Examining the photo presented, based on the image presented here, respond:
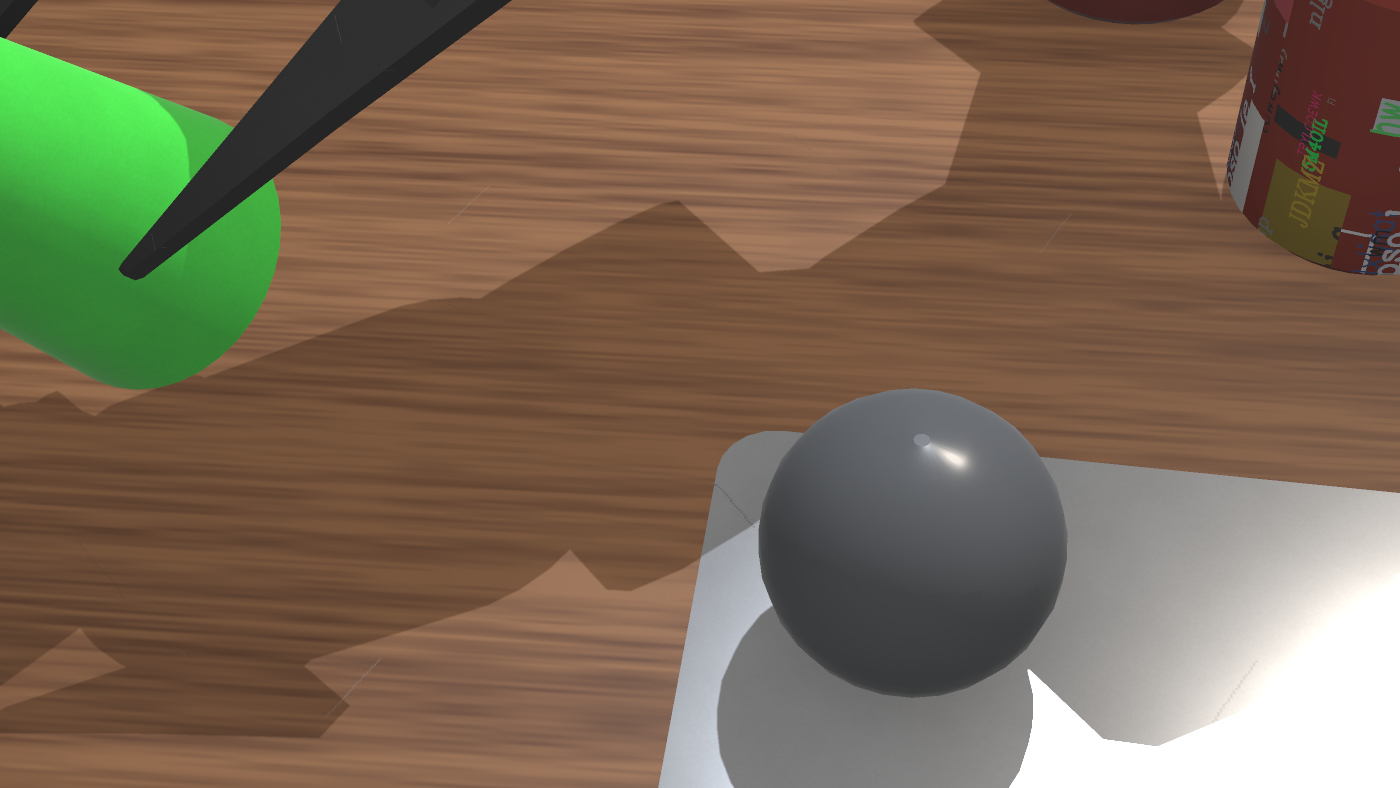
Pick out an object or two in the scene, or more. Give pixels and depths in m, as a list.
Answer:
- ball [912, 543]: 0.416 m

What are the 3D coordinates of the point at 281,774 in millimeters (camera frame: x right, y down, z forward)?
(-91, 83, 451)

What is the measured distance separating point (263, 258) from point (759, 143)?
6.83 inches

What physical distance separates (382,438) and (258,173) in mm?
111

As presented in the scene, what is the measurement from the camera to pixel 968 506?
0.418 metres

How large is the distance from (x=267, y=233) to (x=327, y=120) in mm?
61

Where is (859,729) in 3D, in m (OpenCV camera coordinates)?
(0.035, 0.074, 0.456)

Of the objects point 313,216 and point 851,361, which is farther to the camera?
point 313,216

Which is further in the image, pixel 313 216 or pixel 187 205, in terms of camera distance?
pixel 313 216

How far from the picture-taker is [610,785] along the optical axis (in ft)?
1.469

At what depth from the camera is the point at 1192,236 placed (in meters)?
0.564

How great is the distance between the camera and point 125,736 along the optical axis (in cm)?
45.8

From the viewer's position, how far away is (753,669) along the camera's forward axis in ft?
1.534

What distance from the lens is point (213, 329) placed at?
466 mm

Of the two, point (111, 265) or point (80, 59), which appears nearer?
point (111, 265)

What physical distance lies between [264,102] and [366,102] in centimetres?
2.2

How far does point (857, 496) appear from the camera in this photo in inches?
16.58

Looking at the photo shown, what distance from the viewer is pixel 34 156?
1.340 ft
